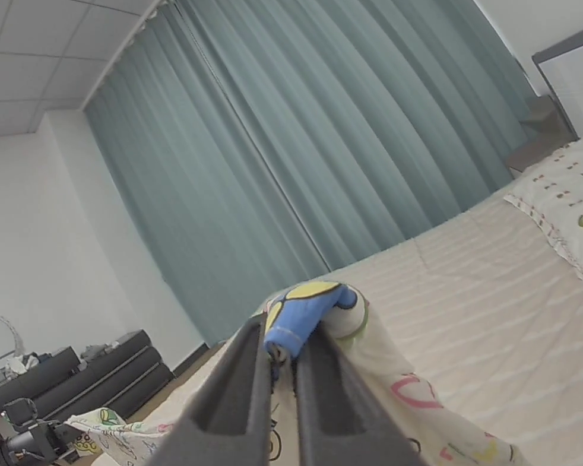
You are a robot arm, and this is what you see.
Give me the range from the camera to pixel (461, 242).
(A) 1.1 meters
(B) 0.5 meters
(A) 1.1 meters
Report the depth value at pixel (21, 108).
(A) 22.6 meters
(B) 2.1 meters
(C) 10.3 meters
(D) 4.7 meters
(B) 2.1 meters
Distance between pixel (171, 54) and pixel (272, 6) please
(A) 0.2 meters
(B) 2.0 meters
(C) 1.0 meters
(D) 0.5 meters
(C) 1.0 meters
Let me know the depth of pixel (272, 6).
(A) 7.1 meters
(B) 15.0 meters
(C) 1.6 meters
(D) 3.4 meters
(C) 1.6 meters
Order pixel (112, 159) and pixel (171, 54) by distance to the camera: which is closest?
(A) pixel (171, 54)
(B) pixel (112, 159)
(A) pixel (171, 54)
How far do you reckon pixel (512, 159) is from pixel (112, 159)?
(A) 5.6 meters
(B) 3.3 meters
(B) 3.3 meters
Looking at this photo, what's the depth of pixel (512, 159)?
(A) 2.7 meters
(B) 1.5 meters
(B) 1.5 meters
